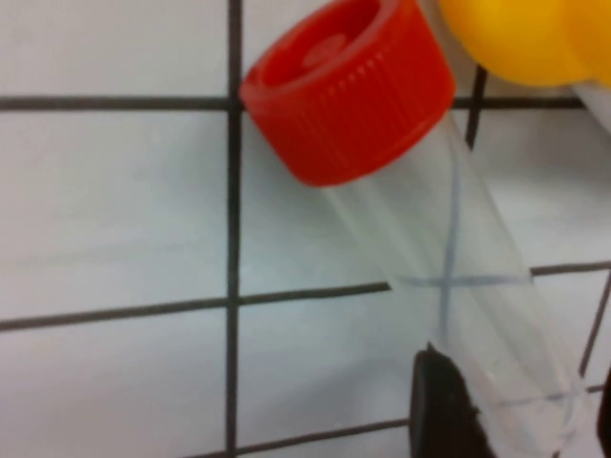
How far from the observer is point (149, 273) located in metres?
0.12

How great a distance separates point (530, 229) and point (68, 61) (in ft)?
0.38

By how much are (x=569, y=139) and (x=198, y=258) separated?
95 mm

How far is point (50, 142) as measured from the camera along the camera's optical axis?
106mm

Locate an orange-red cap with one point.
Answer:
(348,92)

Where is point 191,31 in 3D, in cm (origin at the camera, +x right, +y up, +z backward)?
(-1.9, 3.7, -10.5)

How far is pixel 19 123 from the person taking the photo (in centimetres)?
10.3

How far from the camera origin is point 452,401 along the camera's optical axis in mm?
93

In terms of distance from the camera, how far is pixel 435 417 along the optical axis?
0.287 ft

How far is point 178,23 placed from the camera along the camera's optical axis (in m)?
0.10

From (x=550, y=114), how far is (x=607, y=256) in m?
0.05

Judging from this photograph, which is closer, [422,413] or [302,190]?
[422,413]

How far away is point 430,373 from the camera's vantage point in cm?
10.2

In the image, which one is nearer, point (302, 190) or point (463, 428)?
point (463, 428)

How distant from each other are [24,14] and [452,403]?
0.309 feet

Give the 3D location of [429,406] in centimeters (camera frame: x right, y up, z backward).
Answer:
(2.0, -2.7, -9.0)

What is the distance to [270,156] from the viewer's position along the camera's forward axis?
0.12 metres
